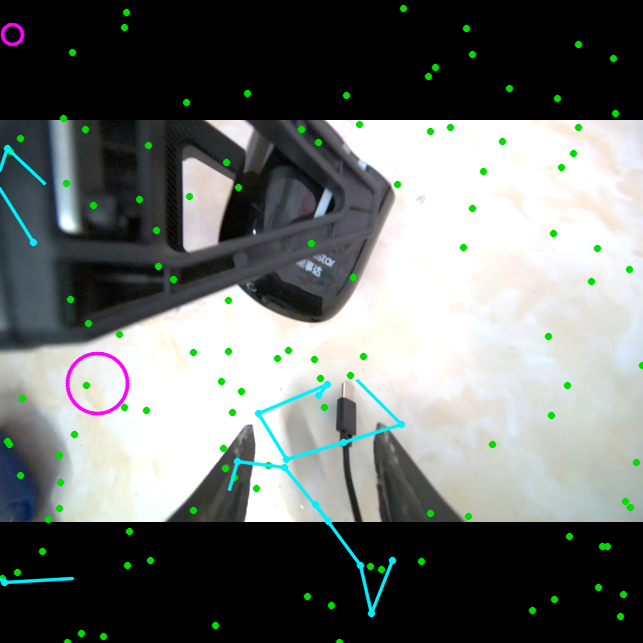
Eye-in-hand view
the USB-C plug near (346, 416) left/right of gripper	right
